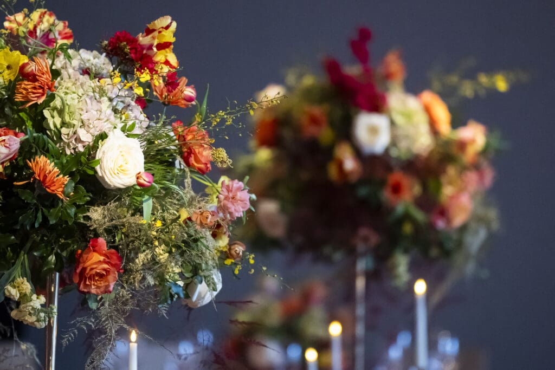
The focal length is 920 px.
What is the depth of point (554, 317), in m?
2.325
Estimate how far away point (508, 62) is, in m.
2.379
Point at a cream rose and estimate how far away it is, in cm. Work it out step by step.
Pixel: (119, 161)
Edges: (115, 188), (122, 133)
Span in pixels = √((122 − 115)² + (188 − 133)²) = 55 px
Real span ≈ 9.4 cm
Depth = focal length × real span ÷ span in pixels = 920 × 9.4 ÷ 55 = 157.2 cm
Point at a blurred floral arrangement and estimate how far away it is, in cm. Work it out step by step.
Pixel: (372, 166)
Edges: (241, 159), (492, 181)
Span in pixels = √((492 − 241)² + (181 − 159)²) = 252 px
Real span ≈ 60.8 cm
Depth = focal length × real span ÷ span in pixels = 920 × 60.8 ÷ 252 = 222.0 cm
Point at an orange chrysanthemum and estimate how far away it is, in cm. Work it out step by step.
Pixel: (47, 176)
Edges: (27, 160), (66, 198)
Span in pixels = √((66 − 27)² + (198 − 160)²) = 54 px
Real span ≈ 8.9 cm
Depth = focal length × real span ÷ span in pixels = 920 × 8.9 ÷ 54 = 151.6 cm
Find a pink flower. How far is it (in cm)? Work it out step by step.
Pixel: (453, 212)
Edges: (434, 226), (471, 198)
Span in pixels = √((471 − 434)² + (226 − 198)²) = 46 px
Real span ≈ 11.3 cm
Depth = focal length × real span ÷ span in pixels = 920 × 11.3 ÷ 46 = 226.0 cm
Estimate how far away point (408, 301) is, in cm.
228.7
